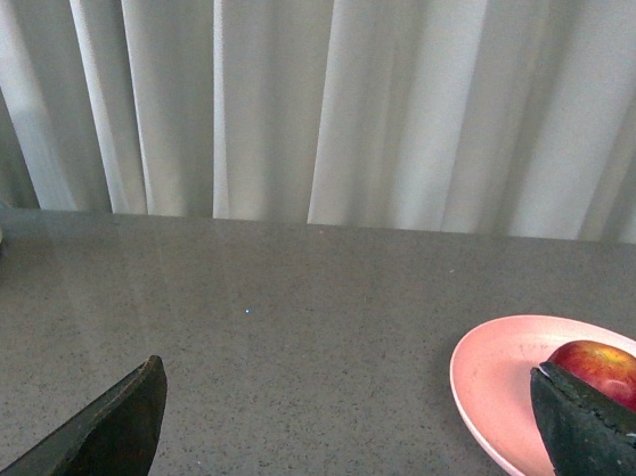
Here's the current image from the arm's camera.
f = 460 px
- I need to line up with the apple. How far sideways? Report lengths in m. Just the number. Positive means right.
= 0.22
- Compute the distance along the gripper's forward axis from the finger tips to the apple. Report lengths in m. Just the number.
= 0.20
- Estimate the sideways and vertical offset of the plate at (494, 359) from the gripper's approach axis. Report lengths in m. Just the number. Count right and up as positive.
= [0.18, -0.23]
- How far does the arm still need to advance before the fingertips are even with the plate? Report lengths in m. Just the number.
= 0.28
